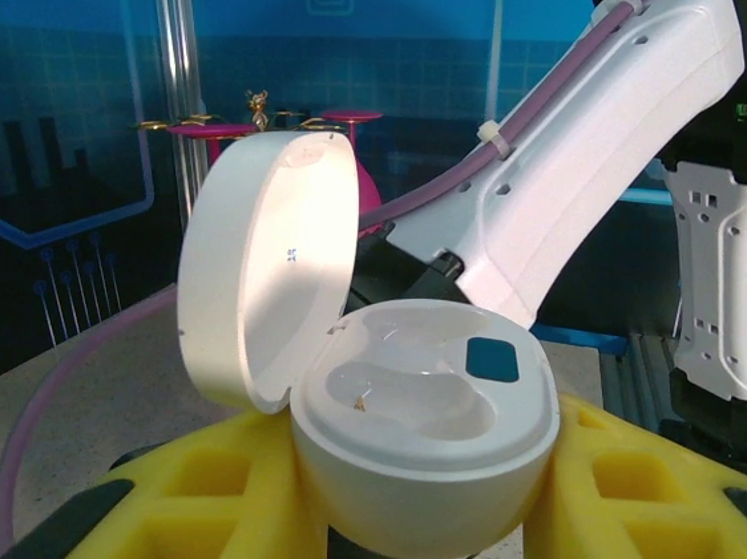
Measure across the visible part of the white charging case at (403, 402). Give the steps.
True span ≈ 6.2 cm
Edge pixels: (202, 189), (517, 524)
Apparent span = √((517 − 202)² + (524 − 189)²) = 460 px
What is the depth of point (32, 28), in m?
0.618
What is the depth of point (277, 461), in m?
0.067
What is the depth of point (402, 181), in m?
0.795
